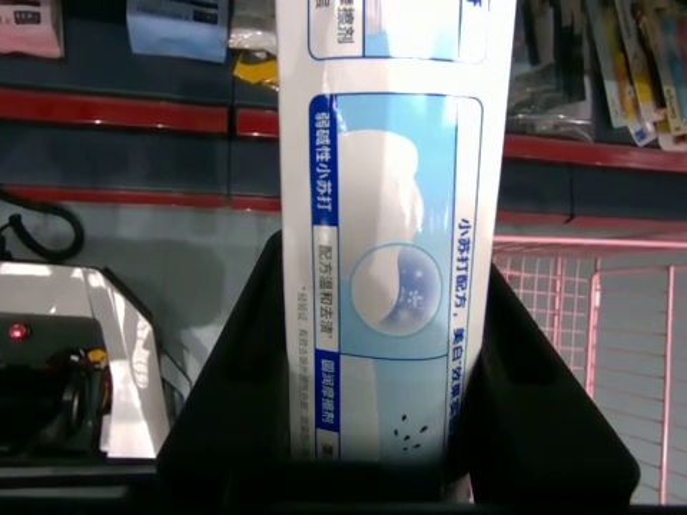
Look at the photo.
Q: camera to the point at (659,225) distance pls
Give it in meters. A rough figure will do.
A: 1.31 meters
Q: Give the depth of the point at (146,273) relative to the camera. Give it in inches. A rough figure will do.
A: 42 inches
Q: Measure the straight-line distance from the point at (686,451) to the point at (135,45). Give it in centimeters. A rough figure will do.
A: 170 centimeters
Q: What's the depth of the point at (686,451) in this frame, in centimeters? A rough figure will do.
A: 139 centimeters
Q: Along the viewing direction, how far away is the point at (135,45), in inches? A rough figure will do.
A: 23 inches
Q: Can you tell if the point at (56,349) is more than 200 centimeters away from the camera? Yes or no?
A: no
